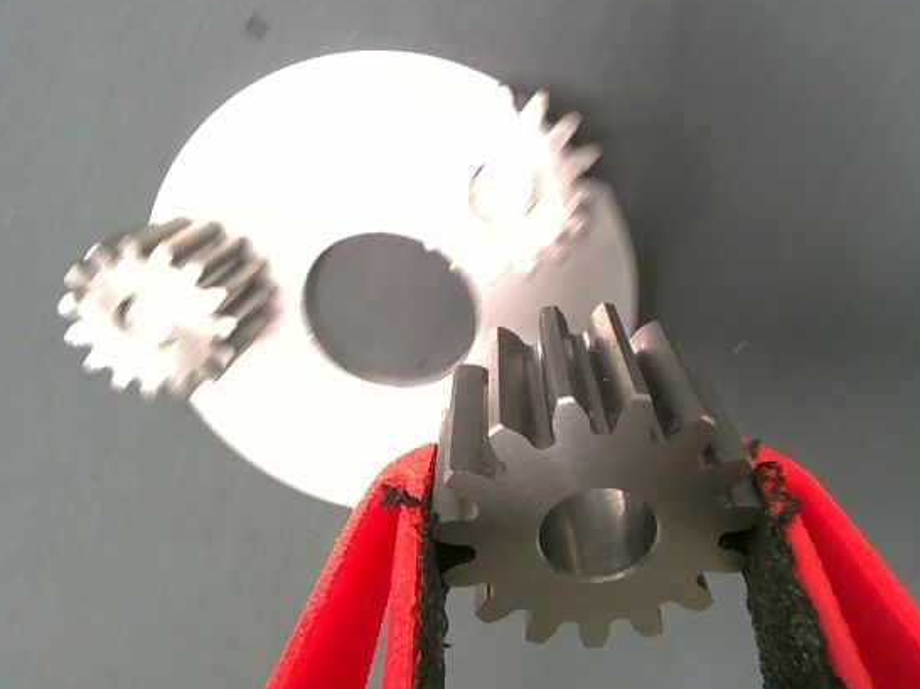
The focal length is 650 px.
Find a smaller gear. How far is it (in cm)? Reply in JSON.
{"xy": [164, 304], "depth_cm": 15.3}
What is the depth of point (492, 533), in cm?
8.0
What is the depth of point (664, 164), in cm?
17.3
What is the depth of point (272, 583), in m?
0.227
